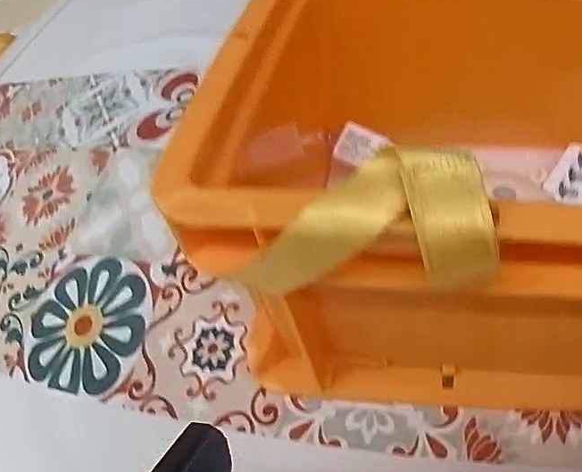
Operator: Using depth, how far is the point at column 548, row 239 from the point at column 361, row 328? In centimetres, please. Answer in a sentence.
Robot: Measured point to point, the point at column 548, row 239 and the point at column 361, row 328 are 10.9 centimetres apart.
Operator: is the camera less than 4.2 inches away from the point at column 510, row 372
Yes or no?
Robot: no
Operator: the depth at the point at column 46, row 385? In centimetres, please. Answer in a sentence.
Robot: Along the camera's viewing axis, the point at column 46, row 385 is 30.7 centimetres out.
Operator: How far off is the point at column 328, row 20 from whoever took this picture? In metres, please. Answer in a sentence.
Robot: The point at column 328, row 20 is at a depth of 0.286 metres.
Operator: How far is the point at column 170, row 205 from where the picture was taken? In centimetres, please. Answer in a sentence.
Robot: Looking through the camera, the point at column 170, row 205 is about 16.6 centimetres away.
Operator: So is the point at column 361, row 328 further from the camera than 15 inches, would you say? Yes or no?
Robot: no
